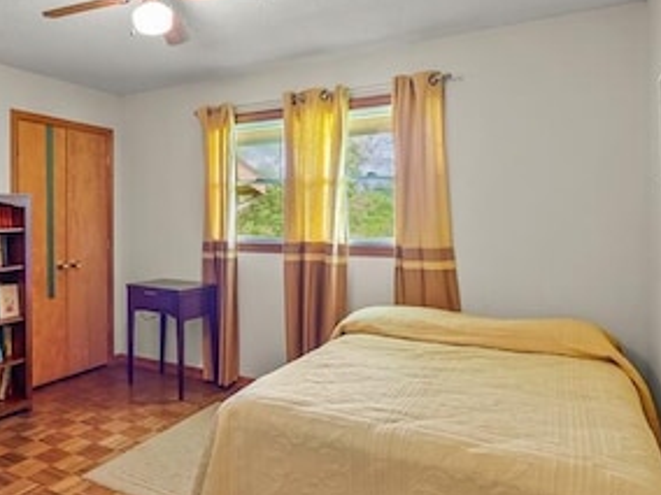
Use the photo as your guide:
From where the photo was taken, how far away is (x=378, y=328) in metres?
3.11

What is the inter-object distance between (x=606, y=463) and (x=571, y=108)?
218 centimetres

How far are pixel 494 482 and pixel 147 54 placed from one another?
298 cm

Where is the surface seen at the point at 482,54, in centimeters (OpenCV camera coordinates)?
(80, -111, 340)

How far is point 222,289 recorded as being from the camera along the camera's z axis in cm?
389

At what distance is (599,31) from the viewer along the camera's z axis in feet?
10.6

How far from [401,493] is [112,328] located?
3333 mm

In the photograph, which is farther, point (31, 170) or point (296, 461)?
point (31, 170)

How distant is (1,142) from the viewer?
329 centimetres

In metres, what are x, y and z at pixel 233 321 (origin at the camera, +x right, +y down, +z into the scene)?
(-0.73, 0.53, 3.89)

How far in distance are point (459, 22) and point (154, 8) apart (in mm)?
1822

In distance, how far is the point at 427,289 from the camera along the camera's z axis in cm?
345

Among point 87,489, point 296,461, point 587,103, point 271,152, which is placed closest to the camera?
point 296,461

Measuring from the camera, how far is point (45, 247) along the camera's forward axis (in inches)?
143

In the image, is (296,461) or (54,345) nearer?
(296,461)

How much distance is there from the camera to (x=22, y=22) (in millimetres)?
2605

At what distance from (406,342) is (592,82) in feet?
5.47

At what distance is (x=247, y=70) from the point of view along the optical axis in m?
3.87

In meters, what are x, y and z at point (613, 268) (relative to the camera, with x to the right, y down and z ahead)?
(1.37, 0.10, 3.26)

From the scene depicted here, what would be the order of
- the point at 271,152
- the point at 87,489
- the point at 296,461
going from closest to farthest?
the point at 296,461, the point at 87,489, the point at 271,152

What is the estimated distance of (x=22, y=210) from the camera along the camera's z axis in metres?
3.18

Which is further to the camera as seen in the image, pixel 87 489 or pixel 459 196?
pixel 459 196

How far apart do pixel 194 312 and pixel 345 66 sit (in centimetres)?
193
